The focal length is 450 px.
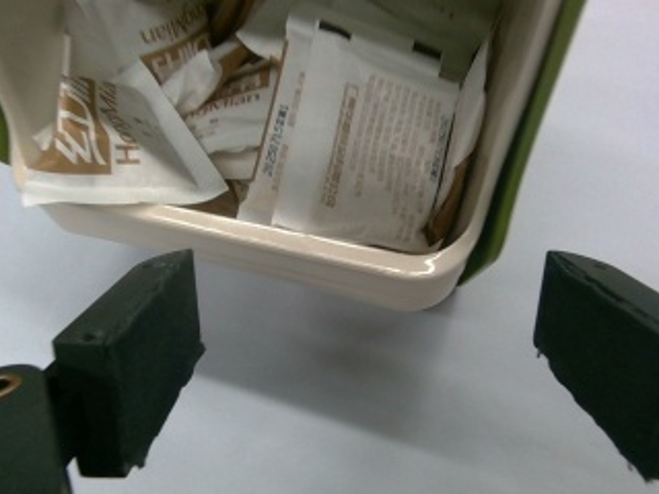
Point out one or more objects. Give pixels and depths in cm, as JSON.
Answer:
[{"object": "green box", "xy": [388, 270], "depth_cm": 9.9}]

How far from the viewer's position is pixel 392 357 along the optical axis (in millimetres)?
154

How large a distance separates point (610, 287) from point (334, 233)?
67mm

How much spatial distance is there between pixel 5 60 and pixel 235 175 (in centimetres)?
6.6

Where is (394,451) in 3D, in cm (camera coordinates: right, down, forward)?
(2.0, 6.3, 13.7)

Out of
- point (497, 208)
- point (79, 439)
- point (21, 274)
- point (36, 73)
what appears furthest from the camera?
point (21, 274)

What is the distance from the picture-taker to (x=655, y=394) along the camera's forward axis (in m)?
0.066

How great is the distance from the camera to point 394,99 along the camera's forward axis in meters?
0.131

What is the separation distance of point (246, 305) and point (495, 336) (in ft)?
0.298

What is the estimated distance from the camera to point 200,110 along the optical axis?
0.494 ft

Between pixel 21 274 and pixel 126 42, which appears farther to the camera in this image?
pixel 21 274

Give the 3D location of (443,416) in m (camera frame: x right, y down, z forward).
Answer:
(0.036, 0.054, 0.142)

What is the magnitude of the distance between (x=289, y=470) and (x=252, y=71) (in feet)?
0.427

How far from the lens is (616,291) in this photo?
0.250ft

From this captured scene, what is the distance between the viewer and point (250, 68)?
0.501 feet

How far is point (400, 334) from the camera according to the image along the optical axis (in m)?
0.158

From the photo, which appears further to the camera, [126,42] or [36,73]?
[126,42]

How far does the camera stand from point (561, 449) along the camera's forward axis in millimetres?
134
